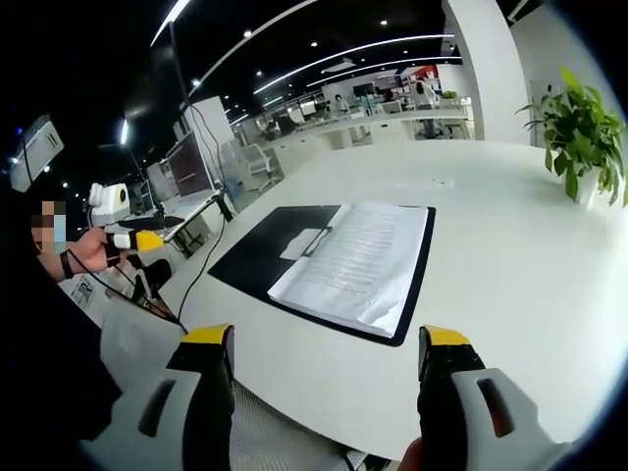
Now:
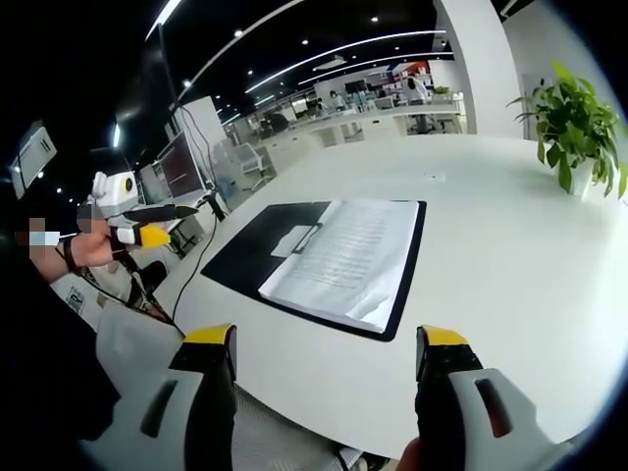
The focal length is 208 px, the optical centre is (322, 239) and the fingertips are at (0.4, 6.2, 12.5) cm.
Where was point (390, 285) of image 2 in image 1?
[399, 290]
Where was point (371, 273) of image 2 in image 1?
[381, 279]
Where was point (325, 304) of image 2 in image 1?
[335, 308]
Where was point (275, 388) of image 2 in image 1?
[282, 390]
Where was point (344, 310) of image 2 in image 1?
[355, 315]
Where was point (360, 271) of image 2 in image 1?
[370, 276]
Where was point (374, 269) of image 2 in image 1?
[384, 274]
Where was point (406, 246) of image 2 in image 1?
[416, 253]
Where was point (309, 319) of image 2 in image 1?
[318, 322]
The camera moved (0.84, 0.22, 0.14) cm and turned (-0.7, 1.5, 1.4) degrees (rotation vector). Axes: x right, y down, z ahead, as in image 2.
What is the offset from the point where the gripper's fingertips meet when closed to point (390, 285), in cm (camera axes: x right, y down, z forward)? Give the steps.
Match in image 1: (399, 290)
Lens distortion: small
Corrected for the turn = (399, 290) rotated by (0.7, -1.5, -1.4) degrees = (394, 285)
Disparity in x = 394 - 390 = 4 px, too small to triangulate
Depth by eye: about 26.4 cm
Right of the camera: about 9.1 cm
Down from the camera: about 6.1 cm
From the fingertips = (right, down, depth) - fingertips = (9.1, 6.1, 26.4) - (0.4, 6.2, 12.5) = (8.7, -0.1, 13.9) cm
Would the fingertips close on that exact spot? no
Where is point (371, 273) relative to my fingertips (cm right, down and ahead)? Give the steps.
Match in image 1: (381, 279)
Lens distortion: small
Corrected for the turn = (381, 279) rotated by (0.7, -1.5, -1.4) degrees = (376, 275)
Disparity in x = 376 - 371 = 5 px, too small to triangulate
Depth by eye: about 29.1 cm
Right of the camera: about 7.2 cm
Down from the camera: about 4.9 cm
From the fingertips = (right, down, depth) - fingertips = (7.2, 4.9, 29.1) - (0.4, 6.2, 12.5) = (6.8, -1.3, 16.6) cm
Would the fingertips close on that exact spot? no
